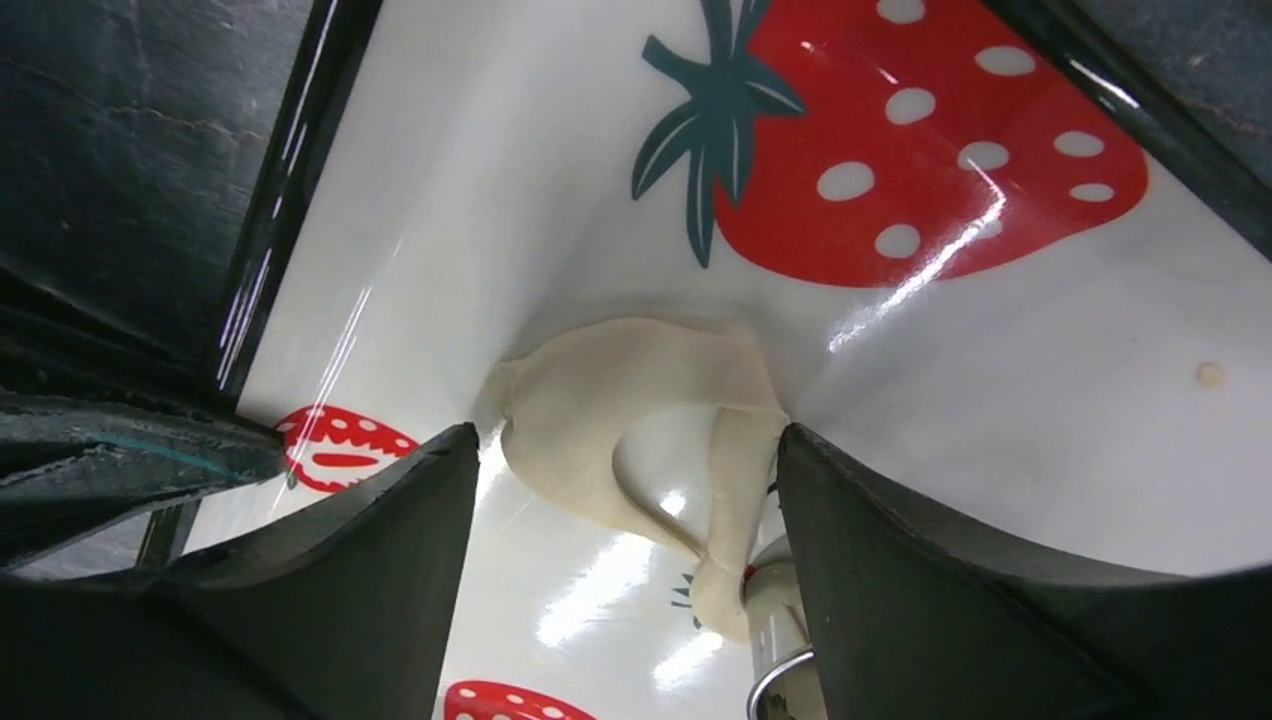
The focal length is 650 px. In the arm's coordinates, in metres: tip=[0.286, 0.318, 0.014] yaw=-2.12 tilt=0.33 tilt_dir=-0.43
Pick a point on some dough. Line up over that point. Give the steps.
Dough: pixel (615, 371)
Where the gripper would land: (627, 436)
Error right in the image: about -0.003 m
Error up in the image: about 0.018 m
Image right, in the arm's axes = (cos(yaw), sin(yaw)) = (cos(-2.12), sin(-2.12)) = (-0.522, -0.853)
Image up, in the arm's axes = (-sin(yaw), cos(yaw)) = (0.853, -0.522)
Move = error right * image right + error up * image up = -0.003 * (-0.522, -0.853) + 0.018 * (0.853, -0.522) = (0.017, -0.007) m
Target = tip + move = (0.286, 0.318) + (0.017, -0.007) = (0.303, 0.311) m
Distance to move = sqrt(0.017^2 + (-0.007)^2) = 0.018 m
Lined up to begin with (within 0.02 m)? 0.018 < 0.02, so yes
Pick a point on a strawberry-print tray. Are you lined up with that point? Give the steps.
Strawberry-print tray: pixel (819, 173)
Where the gripper would land: (627, 436)
Error right in the image: about 0.034 m
Error up in the image: about 0.061 m
Image right, in the arm's axes = (cos(yaw), sin(yaw)) = (cos(-2.12), sin(-2.12)) = (-0.522, -0.853)
Image up, in the arm's axes = (-sin(yaw), cos(yaw)) = (0.853, -0.522)
Move = error right * image right + error up * image up = 0.034 * (-0.522, -0.853) + 0.061 * (0.853, -0.522) = (0.034, -0.061) m
Target = tip + move = (0.286, 0.318) + (0.034, -0.061) = (0.320, 0.257) m
Distance to move = sqrt(0.034^2 + (-0.061)^2) = 0.070 m
Lined up (within 0.02 m)? 0.070 >= 0.02, so no
